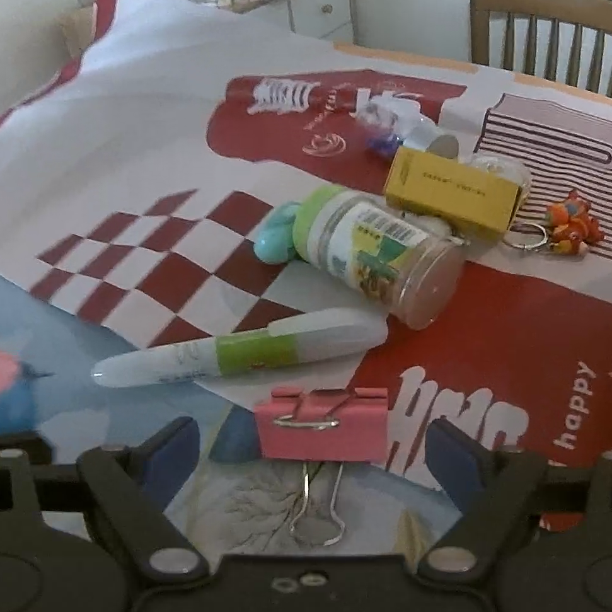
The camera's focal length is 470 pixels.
[request] Based on the image, is the pink binder clip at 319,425 more than 4cm across? (Y/N)
[reply] N
[request] Taking the pink binder clip as the reference point, is the yellow box at 473,200 to the right or to the left in the picture?
[reply] Right
[request] Down or up in the picture: which way must the pink binder clip go to end up at the yellow box at 473,200?
[reply] Up
